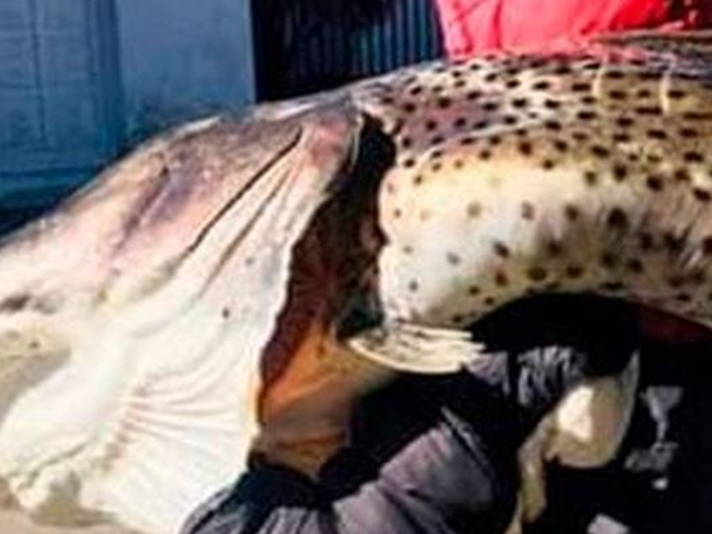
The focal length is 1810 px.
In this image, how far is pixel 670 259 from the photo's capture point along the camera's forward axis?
1.47 m

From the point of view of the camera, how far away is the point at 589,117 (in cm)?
148

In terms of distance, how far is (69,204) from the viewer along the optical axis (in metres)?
1.59

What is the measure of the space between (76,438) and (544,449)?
0.39 metres

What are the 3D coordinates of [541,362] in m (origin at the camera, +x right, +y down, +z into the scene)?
(0.15, 0.08, 1.47)

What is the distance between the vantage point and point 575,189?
145 centimetres

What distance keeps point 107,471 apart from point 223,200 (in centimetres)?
25

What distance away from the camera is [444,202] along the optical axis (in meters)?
1.45

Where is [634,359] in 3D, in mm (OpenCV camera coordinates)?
(232, 77, 1499)

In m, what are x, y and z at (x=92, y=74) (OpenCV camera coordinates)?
(-1.79, -1.32, 12.77)

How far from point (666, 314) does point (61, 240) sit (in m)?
0.51

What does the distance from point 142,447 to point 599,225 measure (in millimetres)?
420

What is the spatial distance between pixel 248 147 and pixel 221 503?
0.29m

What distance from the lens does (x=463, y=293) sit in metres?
1.44

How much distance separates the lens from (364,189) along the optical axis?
4.87ft

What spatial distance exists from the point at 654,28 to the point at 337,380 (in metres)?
0.43

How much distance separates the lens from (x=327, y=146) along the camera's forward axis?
1480mm

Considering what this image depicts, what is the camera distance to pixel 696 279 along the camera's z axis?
148 centimetres
